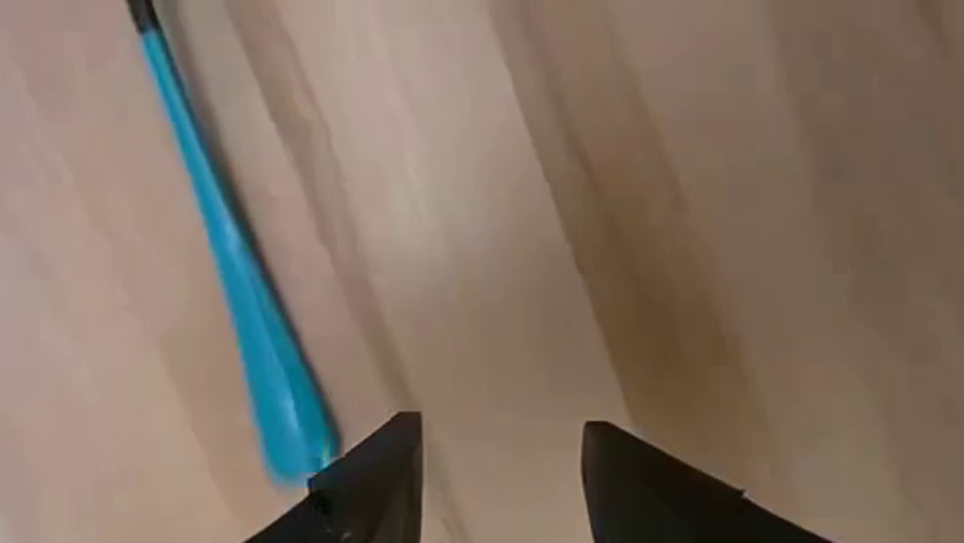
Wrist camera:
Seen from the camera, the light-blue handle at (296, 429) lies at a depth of fourteen centimetres.
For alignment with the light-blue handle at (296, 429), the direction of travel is left.
